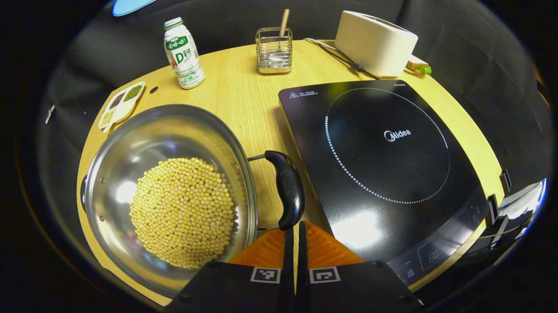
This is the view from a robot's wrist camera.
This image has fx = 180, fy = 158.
| the point at (308,139) range from camera | 19 centimetres. |
| nearer the camera, the point at (232,207) or the point at (334,266) | The point at (334,266). |
| distance camera to the point at (340,102) | 22 centimetres. |
| the point at (229,189) range from camera | 21 centimetres. |
| the point at (208,226) camera depth | 19 centimetres. |
| viewer distance to the point at (178,116) | 20 centimetres. |
| dist the point at (308,139) to the point at (232,207) | 13 centimetres. |
